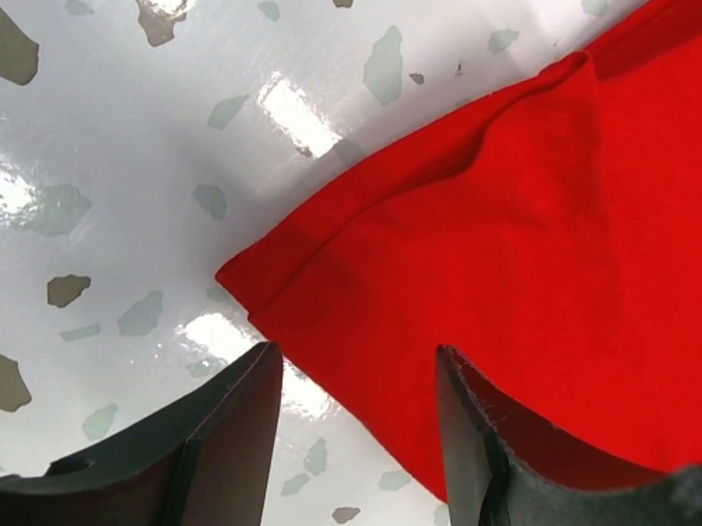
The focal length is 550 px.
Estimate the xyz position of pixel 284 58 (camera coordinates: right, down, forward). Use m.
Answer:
(-0.019, -0.058, 0.156)

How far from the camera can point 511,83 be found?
178 mm

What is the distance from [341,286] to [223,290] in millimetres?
38

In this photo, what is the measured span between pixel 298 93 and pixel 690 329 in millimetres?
206

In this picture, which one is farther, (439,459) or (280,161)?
(439,459)

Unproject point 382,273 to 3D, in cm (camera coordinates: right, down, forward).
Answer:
(1.1, 0.4, 18.5)

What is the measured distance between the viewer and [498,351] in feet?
0.689

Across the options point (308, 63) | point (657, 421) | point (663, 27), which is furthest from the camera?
point (657, 421)

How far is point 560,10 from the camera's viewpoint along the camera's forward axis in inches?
6.90

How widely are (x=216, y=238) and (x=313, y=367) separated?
0.056 meters

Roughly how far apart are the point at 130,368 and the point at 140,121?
0.246 feet

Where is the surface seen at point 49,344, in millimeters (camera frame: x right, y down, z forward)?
(-87, 24, 163)

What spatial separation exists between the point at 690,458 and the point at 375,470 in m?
0.180

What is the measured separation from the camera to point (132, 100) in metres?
0.149

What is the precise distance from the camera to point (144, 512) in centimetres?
6.3

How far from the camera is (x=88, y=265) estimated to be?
0.159 metres

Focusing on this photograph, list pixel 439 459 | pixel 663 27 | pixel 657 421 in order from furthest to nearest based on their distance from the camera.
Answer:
pixel 657 421
pixel 439 459
pixel 663 27

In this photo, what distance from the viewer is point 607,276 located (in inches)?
8.42

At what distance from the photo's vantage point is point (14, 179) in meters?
0.147

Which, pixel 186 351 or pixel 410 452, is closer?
pixel 186 351

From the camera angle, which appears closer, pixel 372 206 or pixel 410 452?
pixel 372 206

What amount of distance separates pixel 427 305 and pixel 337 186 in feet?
0.180

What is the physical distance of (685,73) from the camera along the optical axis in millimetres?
195
